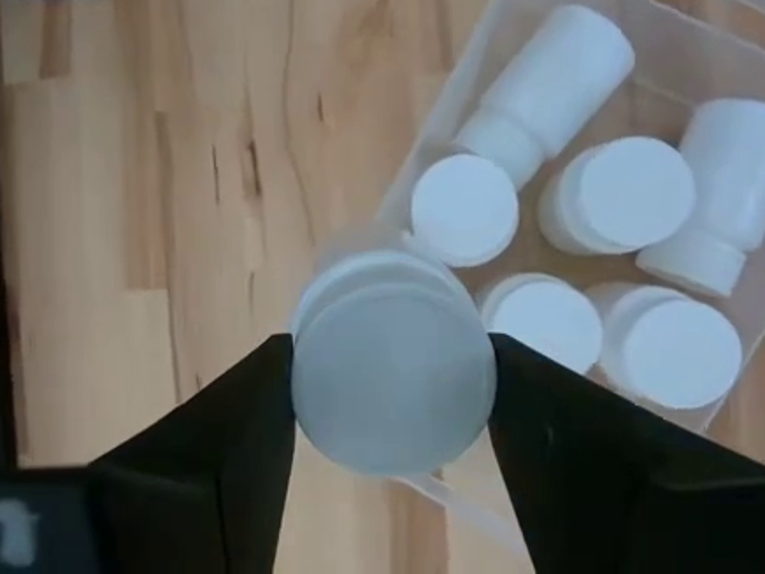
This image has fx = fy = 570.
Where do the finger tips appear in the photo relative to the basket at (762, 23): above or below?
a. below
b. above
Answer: a. below
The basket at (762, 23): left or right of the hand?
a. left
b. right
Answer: b. right
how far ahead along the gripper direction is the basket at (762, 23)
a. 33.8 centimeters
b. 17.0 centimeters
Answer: b. 17.0 centimeters
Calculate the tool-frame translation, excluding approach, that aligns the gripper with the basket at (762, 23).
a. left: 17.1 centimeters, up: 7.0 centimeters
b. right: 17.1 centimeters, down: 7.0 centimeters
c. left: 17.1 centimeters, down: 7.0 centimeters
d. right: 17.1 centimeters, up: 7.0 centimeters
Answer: d. right: 17.1 centimeters, up: 7.0 centimeters
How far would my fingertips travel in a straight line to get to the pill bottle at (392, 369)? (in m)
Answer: 0.013 meters
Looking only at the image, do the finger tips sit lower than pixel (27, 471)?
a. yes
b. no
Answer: b. no
